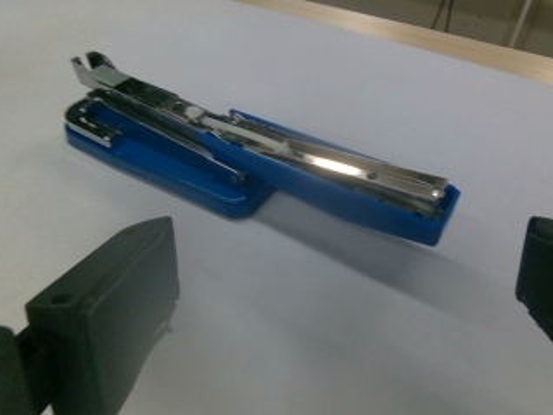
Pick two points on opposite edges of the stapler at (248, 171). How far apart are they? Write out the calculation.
Actual size ≈ 4.7 cm
Opposite edges: (232, 218), (267, 122)
Size in pixels = sqrt((267 - 232)^2 + (218 - 122)^2) = 102 px
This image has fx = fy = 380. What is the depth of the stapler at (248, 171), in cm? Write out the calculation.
Depth = focal length * actual size / size in pixels = 380 * 4.7 / 102 = 17.5 cm
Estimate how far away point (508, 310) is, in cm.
14.6
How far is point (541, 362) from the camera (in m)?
0.132
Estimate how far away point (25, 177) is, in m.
0.196
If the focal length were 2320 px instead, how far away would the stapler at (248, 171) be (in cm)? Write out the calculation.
Depth = focal length * actual size / size in pixels = 2320 * 4.7 / 102 = 106.9 cm
